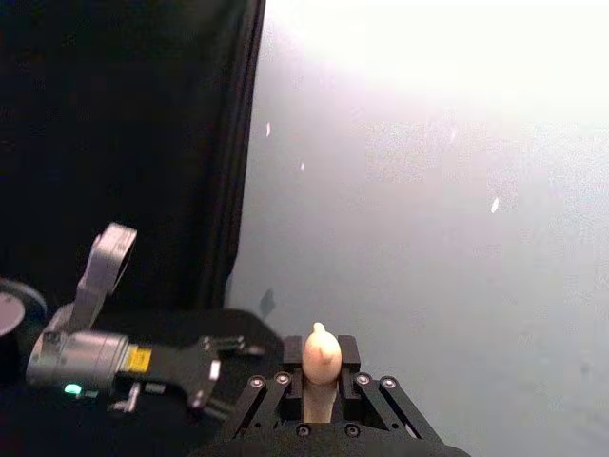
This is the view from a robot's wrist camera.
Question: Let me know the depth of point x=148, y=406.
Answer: Approximately 526 mm

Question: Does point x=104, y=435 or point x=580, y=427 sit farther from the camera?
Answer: Point x=104, y=435

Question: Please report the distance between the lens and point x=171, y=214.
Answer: Approximately 959 mm

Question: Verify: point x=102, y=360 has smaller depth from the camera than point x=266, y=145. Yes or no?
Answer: Yes

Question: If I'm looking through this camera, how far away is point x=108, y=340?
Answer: Approximately 367 mm

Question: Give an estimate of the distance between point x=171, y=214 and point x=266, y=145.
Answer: Approximately 302 mm

